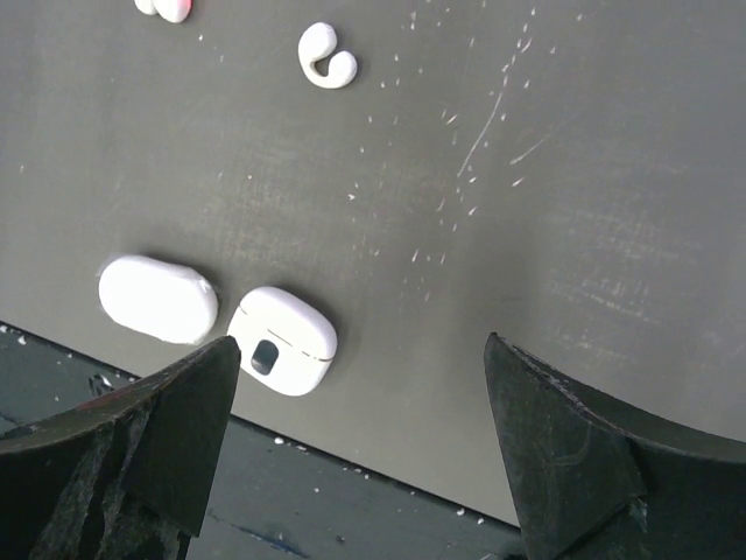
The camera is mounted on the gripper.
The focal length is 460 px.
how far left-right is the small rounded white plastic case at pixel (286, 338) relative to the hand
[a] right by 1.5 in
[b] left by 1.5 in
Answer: b
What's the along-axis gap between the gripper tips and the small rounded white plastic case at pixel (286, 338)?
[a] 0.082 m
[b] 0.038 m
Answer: b
